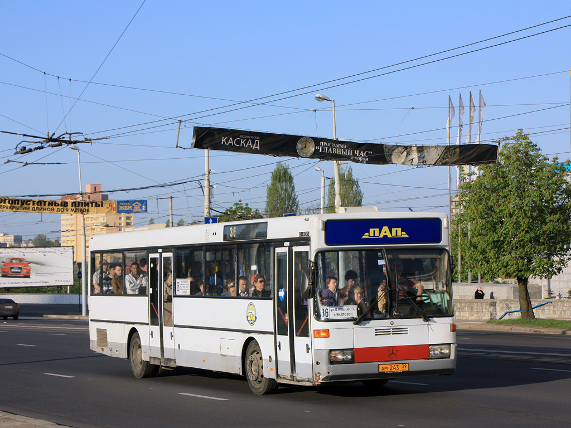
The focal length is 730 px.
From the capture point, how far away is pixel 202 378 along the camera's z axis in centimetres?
1440

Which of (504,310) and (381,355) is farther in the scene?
(504,310)

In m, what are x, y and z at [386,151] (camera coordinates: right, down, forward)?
(3.68, -2.27, 26.72)

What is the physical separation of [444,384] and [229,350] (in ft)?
11.8

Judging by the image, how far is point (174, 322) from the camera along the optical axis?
13.6m

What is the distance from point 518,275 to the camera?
2889 cm

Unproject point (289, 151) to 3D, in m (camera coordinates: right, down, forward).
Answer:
(0.12, -2.14, 24.95)

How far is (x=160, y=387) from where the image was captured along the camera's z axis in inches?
516

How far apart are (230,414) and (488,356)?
911 centimetres

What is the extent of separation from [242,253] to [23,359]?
395 inches

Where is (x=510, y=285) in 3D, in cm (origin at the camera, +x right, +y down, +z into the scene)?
(1312, 418, 4266)

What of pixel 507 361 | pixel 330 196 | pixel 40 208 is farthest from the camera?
pixel 330 196

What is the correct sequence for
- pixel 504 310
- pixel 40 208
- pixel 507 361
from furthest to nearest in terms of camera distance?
pixel 40 208, pixel 504 310, pixel 507 361

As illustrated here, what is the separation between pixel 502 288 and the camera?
42.3 m

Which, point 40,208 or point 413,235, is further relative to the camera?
point 40,208

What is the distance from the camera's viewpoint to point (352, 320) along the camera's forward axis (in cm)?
1016

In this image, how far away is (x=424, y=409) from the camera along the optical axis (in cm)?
964

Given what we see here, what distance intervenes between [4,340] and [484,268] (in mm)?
18527

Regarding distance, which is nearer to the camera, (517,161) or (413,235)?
(413,235)

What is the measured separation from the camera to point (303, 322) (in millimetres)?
10391

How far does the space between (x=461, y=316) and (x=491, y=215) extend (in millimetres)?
8033

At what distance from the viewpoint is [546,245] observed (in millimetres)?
28438

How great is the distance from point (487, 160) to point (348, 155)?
5157mm
